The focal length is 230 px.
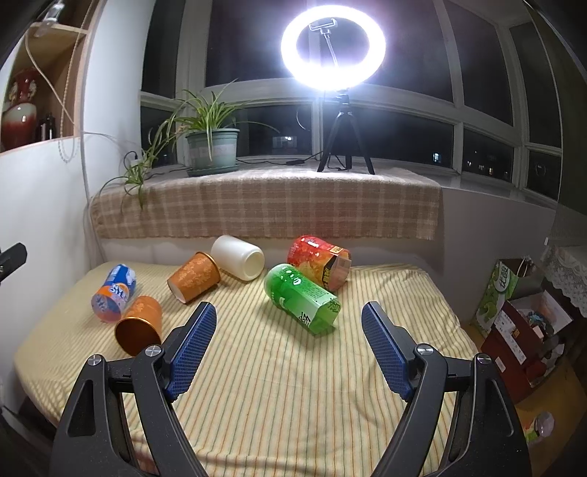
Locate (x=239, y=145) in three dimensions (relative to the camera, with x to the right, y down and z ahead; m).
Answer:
(-0.282, -0.550, 1.152)

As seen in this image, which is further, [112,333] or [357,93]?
[357,93]

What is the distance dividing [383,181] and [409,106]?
957 mm

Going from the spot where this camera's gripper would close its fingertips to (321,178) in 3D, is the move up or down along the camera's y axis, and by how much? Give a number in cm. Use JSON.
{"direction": "up", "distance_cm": 16.7}

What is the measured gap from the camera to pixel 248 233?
0.480 meters

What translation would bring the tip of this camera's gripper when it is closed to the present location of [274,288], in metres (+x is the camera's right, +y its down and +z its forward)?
(-0.023, 0.031, 0.211)

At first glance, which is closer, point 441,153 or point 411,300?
point 411,300

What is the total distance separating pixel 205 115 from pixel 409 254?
610mm

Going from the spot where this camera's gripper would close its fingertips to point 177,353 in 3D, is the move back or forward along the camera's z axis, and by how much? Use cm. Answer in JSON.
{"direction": "back", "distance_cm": 5.6}

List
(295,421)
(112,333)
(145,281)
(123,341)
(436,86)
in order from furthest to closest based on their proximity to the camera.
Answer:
(436,86), (145,281), (112,333), (123,341), (295,421)

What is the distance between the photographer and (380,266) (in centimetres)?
45.4

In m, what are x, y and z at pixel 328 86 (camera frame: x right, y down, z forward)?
(0.091, -0.368, 0.427)

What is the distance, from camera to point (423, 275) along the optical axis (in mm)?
421

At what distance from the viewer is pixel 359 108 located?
3.309 feet

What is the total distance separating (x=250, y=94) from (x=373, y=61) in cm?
81.6

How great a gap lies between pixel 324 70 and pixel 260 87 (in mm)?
713

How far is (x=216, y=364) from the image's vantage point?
25.3cm

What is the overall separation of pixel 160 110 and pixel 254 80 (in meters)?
0.502

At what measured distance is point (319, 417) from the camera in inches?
7.31

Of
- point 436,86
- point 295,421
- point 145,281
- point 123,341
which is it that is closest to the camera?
point 295,421

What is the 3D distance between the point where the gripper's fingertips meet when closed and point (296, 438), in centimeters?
16.0

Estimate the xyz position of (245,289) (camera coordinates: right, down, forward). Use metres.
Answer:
(-0.083, 0.084, 0.414)

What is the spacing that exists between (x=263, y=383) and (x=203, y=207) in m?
0.374

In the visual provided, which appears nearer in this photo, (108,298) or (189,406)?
(189,406)

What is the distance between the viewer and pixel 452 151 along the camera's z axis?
1036mm

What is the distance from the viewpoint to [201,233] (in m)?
0.488

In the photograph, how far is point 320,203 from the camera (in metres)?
0.446
